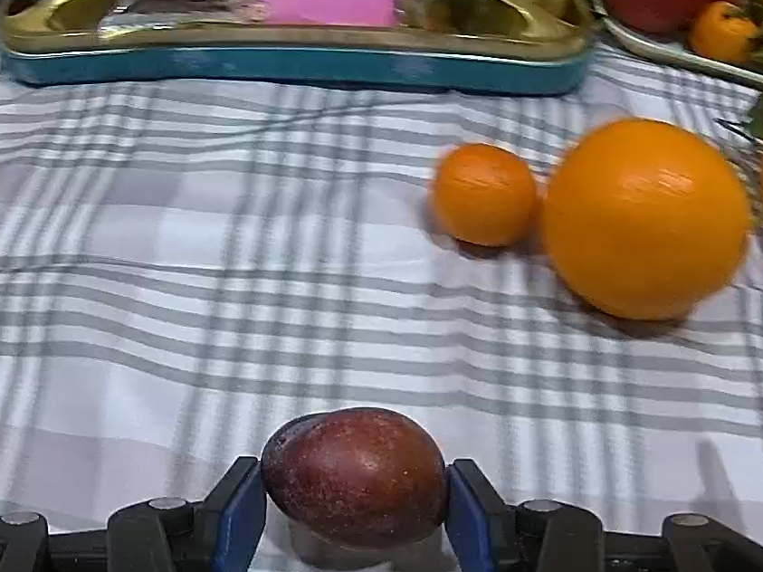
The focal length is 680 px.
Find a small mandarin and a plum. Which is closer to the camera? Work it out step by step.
Small mandarin: pixel (484, 194), depth ≈ 22.4 cm
Plum: pixel (356, 479), depth ≈ 13.5 cm
Depths: 13.5 < 22.4
Answer: plum
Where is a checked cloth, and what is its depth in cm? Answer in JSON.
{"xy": [39, 289], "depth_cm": 22.0}
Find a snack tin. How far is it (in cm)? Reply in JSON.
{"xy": [297, 58], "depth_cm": 28.4}
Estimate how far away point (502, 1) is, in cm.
28.4
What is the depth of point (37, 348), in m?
0.21
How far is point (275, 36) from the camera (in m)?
0.28
